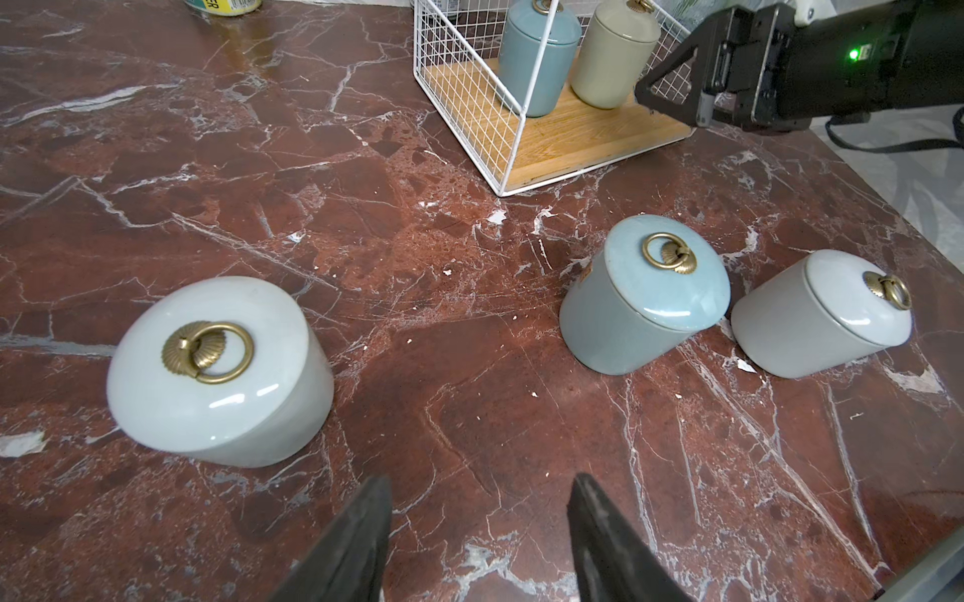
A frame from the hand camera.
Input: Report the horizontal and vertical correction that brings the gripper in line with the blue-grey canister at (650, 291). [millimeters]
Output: right: 99 millimeters, up: 4 millimeters
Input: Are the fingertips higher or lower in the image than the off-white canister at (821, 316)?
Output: lower
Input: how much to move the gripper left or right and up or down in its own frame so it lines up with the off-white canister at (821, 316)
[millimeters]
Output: right: 240 millimeters, down: 29 millimeters
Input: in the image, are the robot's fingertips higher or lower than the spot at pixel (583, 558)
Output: higher
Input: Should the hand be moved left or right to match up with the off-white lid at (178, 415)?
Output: left
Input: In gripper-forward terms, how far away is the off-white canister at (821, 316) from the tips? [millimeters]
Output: 143 millimeters
